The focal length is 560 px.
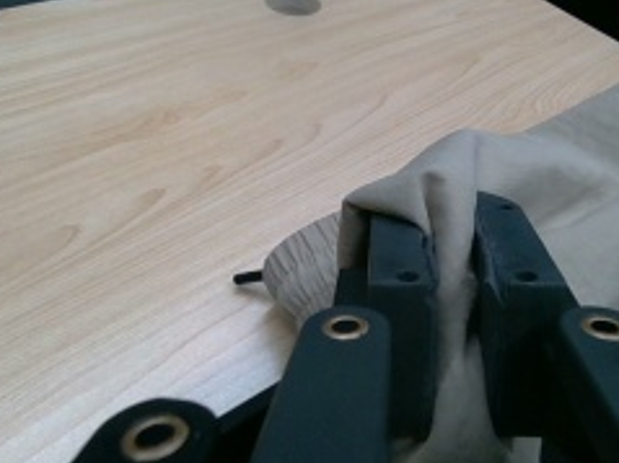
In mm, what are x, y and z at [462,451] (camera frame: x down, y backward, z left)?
(35, -87, -24)

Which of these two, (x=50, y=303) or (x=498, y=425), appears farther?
(x=50, y=303)

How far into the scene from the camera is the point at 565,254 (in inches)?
5.44

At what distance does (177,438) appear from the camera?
0.202 feet

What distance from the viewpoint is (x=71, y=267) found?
1.006 feet

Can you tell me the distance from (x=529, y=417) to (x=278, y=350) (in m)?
0.208

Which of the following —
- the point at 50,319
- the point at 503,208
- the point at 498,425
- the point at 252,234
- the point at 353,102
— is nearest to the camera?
the point at 498,425

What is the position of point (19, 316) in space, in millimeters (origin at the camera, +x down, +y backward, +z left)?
(40, -287, 135)

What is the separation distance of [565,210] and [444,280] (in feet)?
0.251

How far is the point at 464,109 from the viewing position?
1.385 feet

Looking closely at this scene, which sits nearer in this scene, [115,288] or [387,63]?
[115,288]

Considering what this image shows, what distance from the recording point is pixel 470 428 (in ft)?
0.285

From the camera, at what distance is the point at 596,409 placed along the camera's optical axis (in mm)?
57

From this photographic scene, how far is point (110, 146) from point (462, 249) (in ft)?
1.029

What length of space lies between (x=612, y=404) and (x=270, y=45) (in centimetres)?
44.3

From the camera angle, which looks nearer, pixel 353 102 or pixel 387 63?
pixel 353 102

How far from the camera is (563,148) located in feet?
0.523

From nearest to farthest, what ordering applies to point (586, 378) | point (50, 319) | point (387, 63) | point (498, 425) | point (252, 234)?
point (586, 378) < point (498, 425) < point (50, 319) < point (252, 234) < point (387, 63)

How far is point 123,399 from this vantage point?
10.31 inches

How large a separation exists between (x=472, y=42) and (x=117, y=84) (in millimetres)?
300

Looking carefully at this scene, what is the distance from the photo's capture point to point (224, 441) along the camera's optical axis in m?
0.065

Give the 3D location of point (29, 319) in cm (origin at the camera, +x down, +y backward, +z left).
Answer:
(4.1, -28.6, 13.0)

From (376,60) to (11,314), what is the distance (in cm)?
31.6
